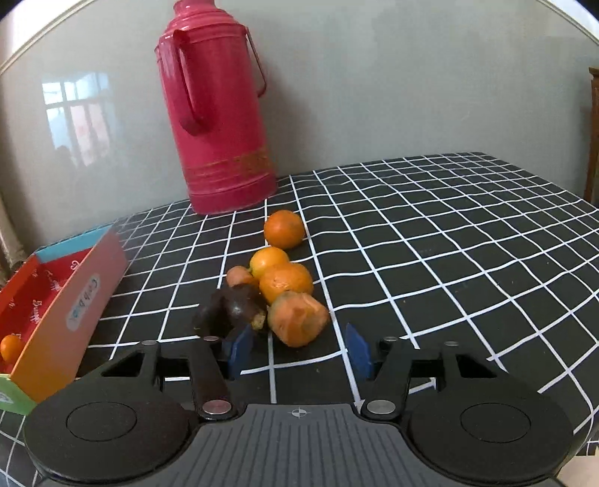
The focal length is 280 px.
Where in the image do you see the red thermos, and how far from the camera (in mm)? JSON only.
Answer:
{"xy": [217, 112], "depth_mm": 329}

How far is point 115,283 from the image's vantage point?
27.2 centimetres

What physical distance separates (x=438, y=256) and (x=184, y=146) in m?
0.359

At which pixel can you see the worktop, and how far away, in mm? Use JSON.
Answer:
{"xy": [449, 239], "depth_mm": 254}

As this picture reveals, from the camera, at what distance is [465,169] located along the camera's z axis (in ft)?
1.409

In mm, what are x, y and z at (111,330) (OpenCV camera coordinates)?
(-174, 66, 212)

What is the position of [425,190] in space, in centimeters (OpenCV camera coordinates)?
(18.3, -9.9, 36.6)

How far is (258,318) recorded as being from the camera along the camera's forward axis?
0.170 m

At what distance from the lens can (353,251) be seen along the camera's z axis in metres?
0.263

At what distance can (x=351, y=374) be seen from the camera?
0.151 metres

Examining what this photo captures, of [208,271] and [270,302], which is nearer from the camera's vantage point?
[270,302]

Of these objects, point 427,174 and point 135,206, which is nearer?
point 427,174

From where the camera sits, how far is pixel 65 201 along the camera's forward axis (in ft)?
1.559

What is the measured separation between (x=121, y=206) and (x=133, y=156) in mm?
115

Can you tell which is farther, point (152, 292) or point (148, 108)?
point (148, 108)

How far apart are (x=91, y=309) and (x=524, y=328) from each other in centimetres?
36.4

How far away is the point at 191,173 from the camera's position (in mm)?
385

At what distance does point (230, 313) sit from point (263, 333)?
3.0 cm

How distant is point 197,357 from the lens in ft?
0.267
